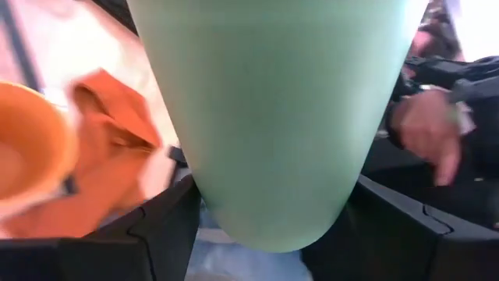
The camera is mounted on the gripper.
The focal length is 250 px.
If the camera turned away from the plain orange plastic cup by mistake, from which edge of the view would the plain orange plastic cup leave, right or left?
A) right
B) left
B
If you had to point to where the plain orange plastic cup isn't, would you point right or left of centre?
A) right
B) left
A
